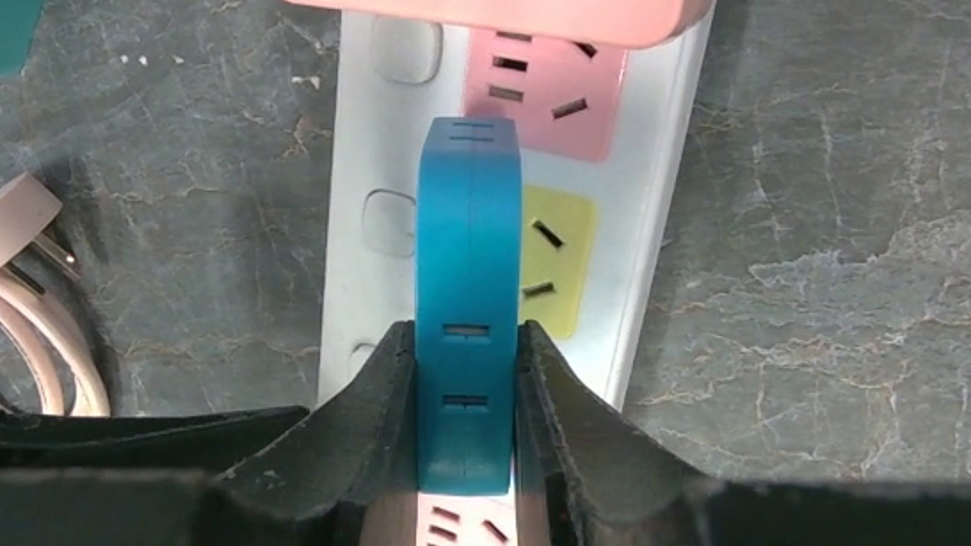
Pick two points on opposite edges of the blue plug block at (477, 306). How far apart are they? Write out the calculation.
Real size ≈ 1.6 cm
Endpoints: (417, 306), (518, 306)
Size in pixels = 518 - 417 = 101 px
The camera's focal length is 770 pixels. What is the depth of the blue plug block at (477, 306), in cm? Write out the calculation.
Depth = focal length × real size / size in pixels = 770 × 1.6 / 101 = 12.2 cm
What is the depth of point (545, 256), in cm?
17.2
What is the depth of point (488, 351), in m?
0.12
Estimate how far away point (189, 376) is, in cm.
26.7
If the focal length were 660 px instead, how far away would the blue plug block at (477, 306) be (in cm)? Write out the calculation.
Depth = focal length × real size / size in pixels = 660 × 1.6 / 101 = 10.5 cm
